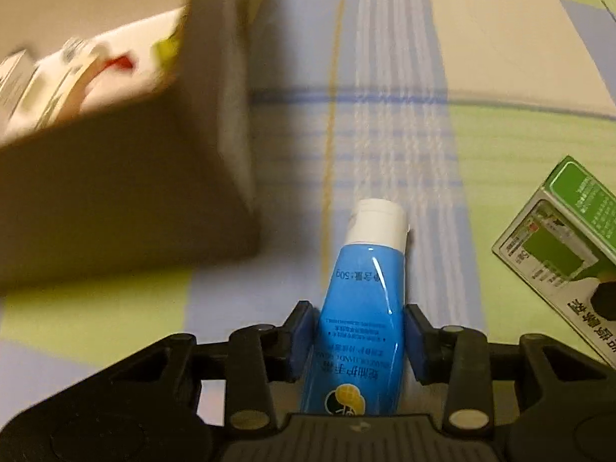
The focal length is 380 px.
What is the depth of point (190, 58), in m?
0.090
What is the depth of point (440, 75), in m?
0.239
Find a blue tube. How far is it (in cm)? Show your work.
Location: (363, 304)
Endpoints: (324, 303), (404, 313)
Apparent size = sqrt((404 - 324)**2 + (313 - 303)**2) = 81 px
True size ~ 3.3 cm
Depth = focal length * true size / apparent size = 380 * 3.3 / 81 = 15.5 cm
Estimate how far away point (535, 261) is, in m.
0.164
